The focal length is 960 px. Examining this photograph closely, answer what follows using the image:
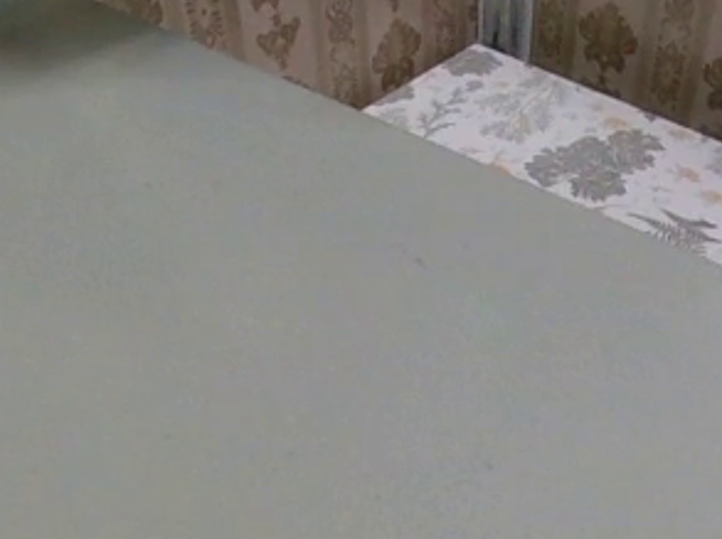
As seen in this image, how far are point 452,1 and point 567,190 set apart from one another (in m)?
0.277

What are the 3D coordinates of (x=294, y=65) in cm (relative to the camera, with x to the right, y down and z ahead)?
(-5.7, -17.7, 85.8)

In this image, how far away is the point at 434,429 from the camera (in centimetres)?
17.2

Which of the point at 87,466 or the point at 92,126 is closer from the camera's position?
the point at 87,466

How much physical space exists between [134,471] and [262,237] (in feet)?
0.218

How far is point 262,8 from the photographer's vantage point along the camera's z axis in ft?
2.643

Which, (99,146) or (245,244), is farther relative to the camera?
(99,146)

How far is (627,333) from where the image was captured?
187 mm

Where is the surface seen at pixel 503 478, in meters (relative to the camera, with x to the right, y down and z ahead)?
(0.025, 0.036, 0.162)

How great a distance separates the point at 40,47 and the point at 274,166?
97 millimetres

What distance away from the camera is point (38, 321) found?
20.0 centimetres

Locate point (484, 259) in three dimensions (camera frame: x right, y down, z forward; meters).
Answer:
(0.027, -0.002, 0.206)

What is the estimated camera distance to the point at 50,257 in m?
0.216

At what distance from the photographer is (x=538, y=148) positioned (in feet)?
2.818

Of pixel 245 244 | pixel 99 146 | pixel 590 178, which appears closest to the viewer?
pixel 245 244

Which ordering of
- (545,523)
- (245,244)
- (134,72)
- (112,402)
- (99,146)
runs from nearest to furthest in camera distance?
1. (545,523)
2. (112,402)
3. (245,244)
4. (99,146)
5. (134,72)

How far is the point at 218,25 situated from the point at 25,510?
25.97 inches

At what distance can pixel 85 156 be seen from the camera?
24.5 cm

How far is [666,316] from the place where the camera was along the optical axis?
19.0 cm

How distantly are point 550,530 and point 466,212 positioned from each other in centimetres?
8.6

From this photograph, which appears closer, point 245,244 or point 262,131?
point 245,244

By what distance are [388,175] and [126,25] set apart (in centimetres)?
11.1

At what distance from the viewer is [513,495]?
15.9 cm
